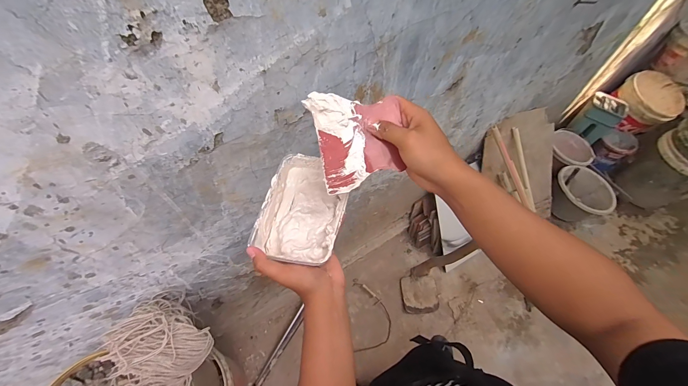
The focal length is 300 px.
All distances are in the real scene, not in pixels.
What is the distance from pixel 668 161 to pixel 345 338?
2.16 m

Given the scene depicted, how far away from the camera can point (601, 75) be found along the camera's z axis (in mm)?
1733

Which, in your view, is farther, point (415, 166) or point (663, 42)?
point (663, 42)

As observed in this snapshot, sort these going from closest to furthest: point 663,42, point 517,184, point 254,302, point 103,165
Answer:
1. point 103,165
2. point 254,302
3. point 517,184
4. point 663,42

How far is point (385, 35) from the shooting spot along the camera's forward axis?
535 mm

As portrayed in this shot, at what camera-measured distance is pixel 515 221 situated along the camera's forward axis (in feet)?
1.09

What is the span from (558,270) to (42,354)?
39.54 inches

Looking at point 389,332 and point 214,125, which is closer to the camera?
point 214,125

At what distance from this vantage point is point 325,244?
402mm

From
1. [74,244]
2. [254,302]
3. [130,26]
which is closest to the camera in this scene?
[130,26]

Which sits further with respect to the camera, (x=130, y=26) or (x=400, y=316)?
(x=400, y=316)

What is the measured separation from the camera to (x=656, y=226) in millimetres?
1833

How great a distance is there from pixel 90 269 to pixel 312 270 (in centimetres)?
45.2

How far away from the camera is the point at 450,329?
4.662 ft

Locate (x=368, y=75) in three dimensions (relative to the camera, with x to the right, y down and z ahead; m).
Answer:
(0.048, -0.231, 0.593)

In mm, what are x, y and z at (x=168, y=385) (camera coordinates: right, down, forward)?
(-351, 385, 605)

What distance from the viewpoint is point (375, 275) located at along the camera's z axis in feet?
4.99

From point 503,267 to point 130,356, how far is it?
67.6 centimetres

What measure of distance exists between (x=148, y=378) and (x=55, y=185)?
0.42 meters

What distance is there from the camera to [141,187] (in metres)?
0.48

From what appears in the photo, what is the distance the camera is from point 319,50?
0.48 meters

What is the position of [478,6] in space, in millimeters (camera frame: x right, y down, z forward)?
(280, -388, 629)

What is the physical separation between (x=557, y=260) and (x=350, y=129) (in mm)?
271
